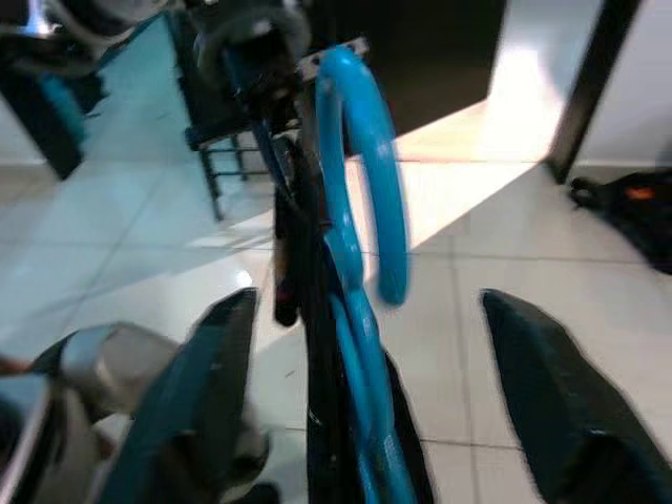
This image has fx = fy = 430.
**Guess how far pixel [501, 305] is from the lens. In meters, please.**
It's about 0.10 m away.

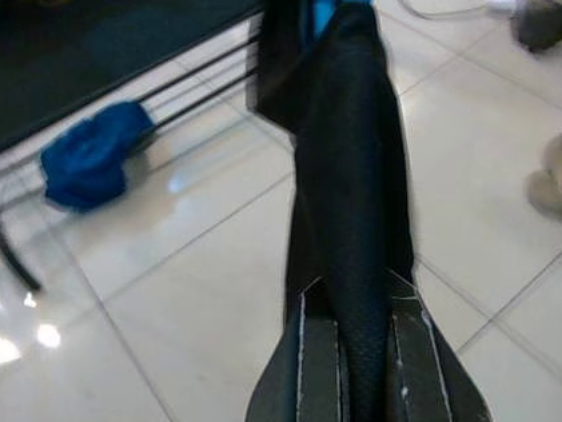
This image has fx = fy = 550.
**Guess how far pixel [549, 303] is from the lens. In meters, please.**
It's about 0.97 m away.

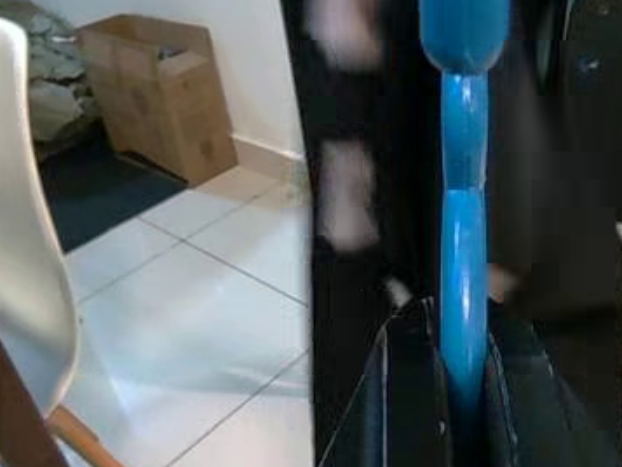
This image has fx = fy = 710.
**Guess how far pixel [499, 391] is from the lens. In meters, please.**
It's about 0.08 m away.

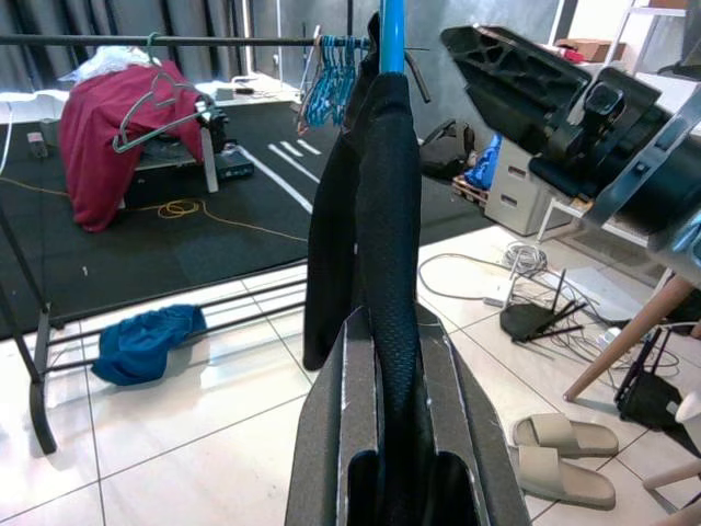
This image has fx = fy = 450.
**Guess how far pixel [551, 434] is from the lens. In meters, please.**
It's about 1.14 m away.

